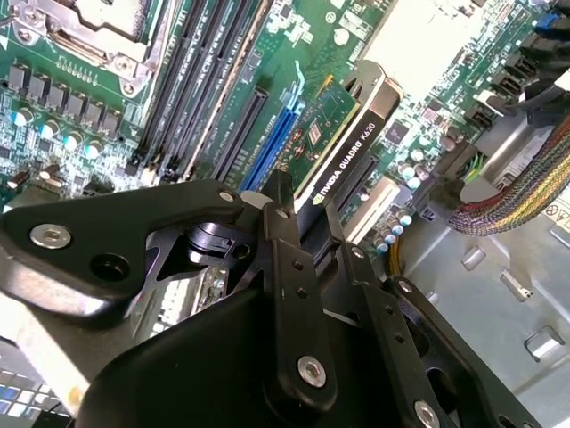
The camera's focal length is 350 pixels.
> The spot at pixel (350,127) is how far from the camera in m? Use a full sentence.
The spot at pixel (350,127) is at a depth of 0.130 m.
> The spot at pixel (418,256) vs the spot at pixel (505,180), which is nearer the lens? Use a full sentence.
Of the spot at pixel (418,256) and the spot at pixel (505,180), the lower depth value goes to the spot at pixel (505,180).
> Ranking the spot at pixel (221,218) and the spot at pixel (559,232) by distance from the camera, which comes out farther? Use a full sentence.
Between the spot at pixel (559,232) and the spot at pixel (221,218), the one that lies farther from the camera is the spot at pixel (559,232).
